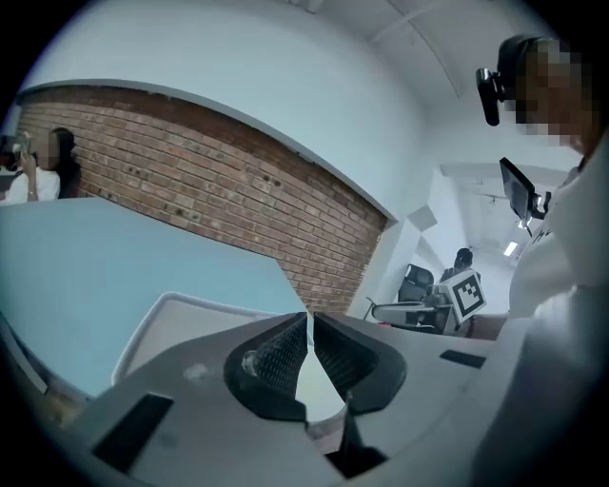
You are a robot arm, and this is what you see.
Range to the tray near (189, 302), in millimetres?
242 mm or so.

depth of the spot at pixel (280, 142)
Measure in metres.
0.759 m or so.

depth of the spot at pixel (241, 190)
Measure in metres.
Depth: 0.751 m.

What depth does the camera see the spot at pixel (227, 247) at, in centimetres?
About 73.1 cm.

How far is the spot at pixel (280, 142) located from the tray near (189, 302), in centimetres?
90.5 cm or so.

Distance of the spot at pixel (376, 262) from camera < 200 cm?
Yes

